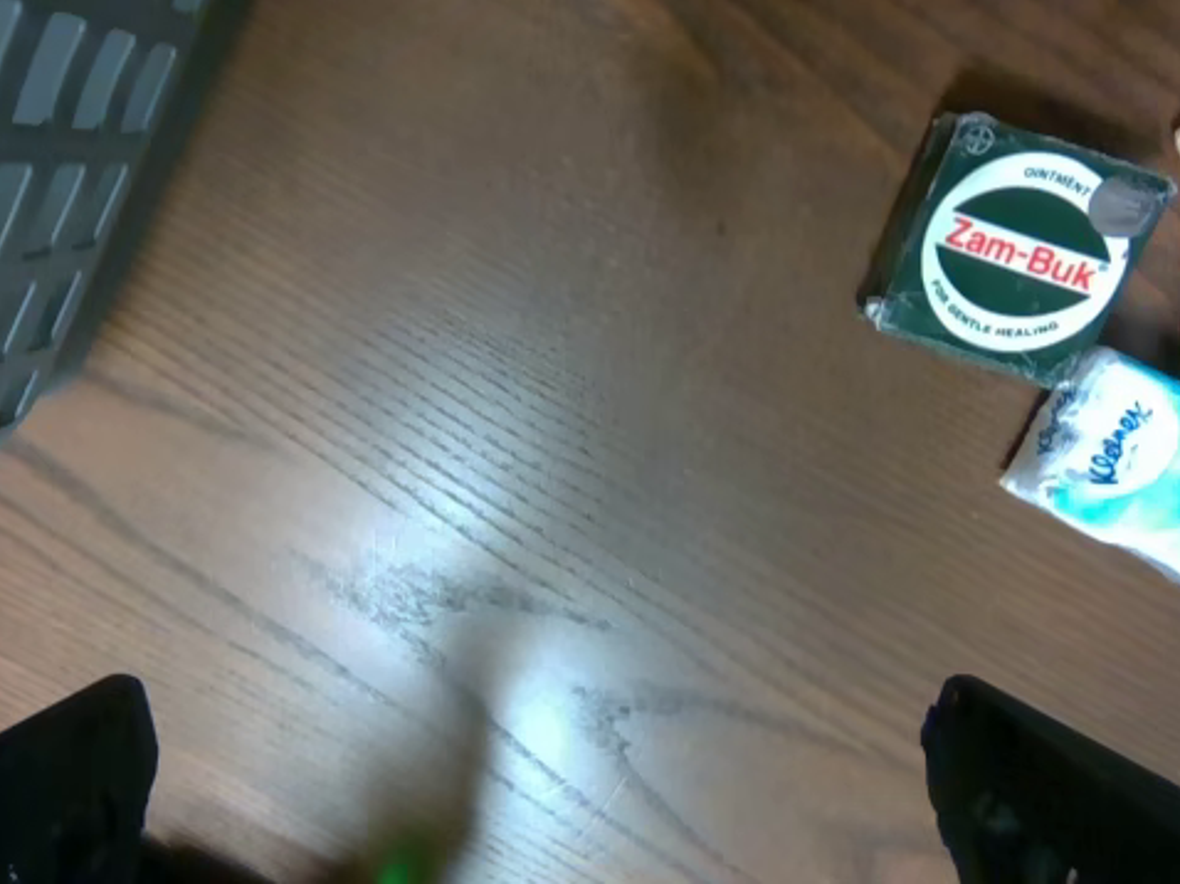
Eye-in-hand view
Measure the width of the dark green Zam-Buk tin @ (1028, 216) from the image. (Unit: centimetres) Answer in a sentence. A gripper closing on the dark green Zam-Buk tin @ (1028, 216) needs an opening of about 6.5 cm.
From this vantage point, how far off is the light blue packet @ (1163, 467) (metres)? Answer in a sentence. From where the picture was taken, the light blue packet @ (1163, 467) is about 0.233 m away.
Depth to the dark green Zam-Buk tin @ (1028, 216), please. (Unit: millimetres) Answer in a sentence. Looking through the camera, the dark green Zam-Buk tin @ (1028, 216) is about 226 mm away.
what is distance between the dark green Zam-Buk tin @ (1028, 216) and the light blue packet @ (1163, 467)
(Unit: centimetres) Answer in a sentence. Going straight from the dark green Zam-Buk tin @ (1028, 216) to the light blue packet @ (1163, 467) covers 8.5 cm.
